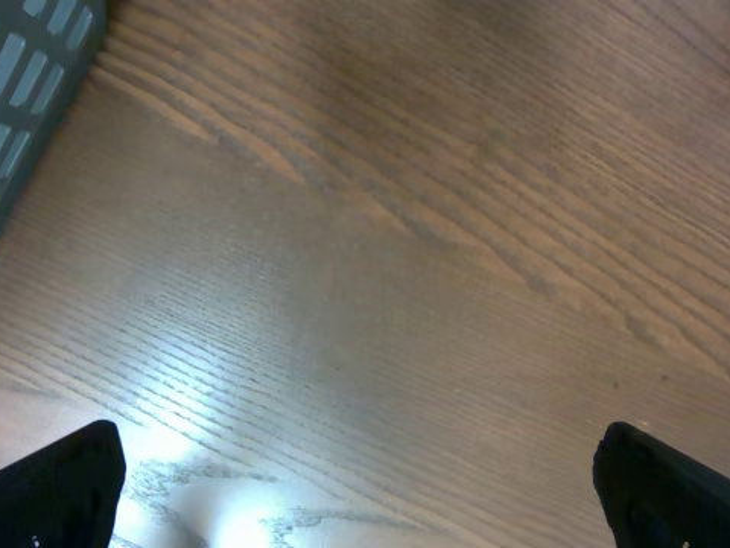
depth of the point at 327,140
0.311 m

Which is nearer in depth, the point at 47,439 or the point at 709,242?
the point at 47,439

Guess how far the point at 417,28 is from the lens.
0.312 m

